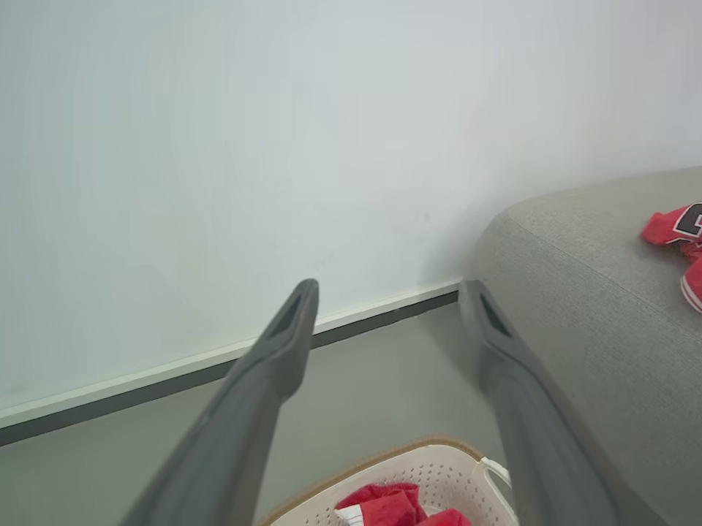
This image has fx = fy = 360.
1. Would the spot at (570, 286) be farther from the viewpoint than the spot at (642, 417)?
Yes.
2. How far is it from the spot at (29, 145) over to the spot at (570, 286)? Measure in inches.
About 25.9 inches.
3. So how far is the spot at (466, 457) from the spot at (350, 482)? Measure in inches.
About 5.6 inches.
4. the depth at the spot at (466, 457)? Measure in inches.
About 15.9 inches.
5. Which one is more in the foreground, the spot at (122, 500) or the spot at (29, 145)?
The spot at (29, 145).
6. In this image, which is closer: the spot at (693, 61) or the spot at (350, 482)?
The spot at (350, 482).
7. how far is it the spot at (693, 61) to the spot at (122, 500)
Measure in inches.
About 55.6 inches.
